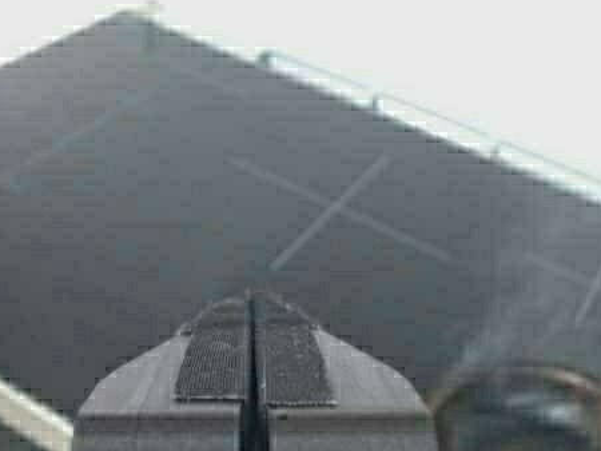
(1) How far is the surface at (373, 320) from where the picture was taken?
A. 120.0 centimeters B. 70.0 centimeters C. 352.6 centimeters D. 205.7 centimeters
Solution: B
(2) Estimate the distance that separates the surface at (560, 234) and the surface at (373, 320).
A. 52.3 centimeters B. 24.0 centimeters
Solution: B
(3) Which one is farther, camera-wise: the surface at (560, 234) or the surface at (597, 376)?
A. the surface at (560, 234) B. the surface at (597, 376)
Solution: A
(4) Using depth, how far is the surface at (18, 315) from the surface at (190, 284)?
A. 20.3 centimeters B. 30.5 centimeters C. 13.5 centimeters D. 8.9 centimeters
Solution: C
